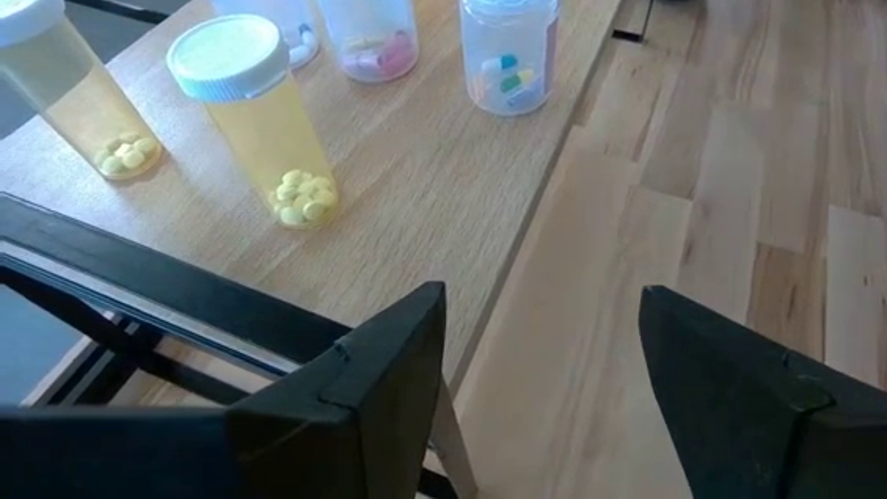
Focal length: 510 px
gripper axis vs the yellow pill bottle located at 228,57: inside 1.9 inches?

no

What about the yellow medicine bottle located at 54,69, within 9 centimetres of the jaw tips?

no

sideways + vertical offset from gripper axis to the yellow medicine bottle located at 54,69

left: 14.0 centimetres, then up: 4.7 centimetres

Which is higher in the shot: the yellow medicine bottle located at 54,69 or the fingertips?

the yellow medicine bottle located at 54,69

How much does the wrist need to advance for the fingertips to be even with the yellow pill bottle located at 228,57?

2.7 centimetres

